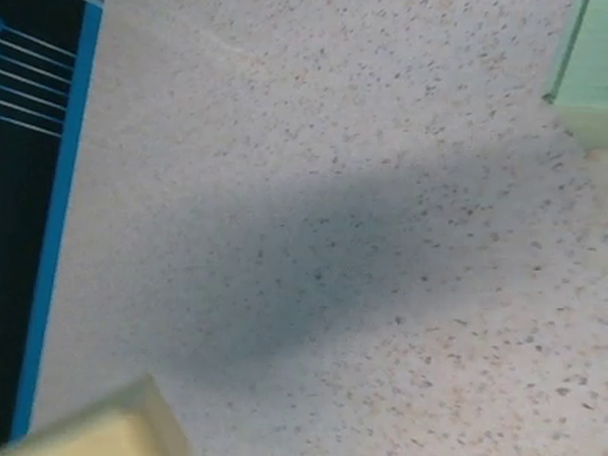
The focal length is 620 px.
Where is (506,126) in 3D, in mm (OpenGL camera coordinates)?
(98, 49, -297)

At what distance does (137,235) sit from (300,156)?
0.752ft

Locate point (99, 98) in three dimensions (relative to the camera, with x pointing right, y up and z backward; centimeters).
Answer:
(-23.0, 14.5, -73.3)

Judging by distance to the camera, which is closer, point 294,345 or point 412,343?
point 412,343

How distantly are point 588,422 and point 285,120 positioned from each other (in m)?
0.288

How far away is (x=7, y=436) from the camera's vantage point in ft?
2.494

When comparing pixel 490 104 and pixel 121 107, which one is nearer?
pixel 490 104

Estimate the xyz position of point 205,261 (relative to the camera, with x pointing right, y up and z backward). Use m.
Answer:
(-0.075, -0.027, -0.481)

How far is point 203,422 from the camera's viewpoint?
434 millimetres

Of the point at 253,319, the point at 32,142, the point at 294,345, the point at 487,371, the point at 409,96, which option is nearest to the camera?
the point at 487,371

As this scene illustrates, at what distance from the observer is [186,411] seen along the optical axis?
17.83 inches

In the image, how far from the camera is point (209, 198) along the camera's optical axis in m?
0.495

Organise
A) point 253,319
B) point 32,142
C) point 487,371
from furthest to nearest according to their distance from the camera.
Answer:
point 32,142
point 253,319
point 487,371

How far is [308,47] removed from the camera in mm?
439

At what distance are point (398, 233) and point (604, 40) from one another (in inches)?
5.67

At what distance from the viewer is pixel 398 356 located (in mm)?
313

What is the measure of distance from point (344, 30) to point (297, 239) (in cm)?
13.9

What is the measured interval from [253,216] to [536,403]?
250 mm

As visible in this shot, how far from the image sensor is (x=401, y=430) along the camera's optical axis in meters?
0.300

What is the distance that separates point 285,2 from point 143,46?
244 mm

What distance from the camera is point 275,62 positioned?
46.7 cm

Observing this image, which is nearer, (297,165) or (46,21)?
(297,165)

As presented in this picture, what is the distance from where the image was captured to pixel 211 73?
0.541 meters
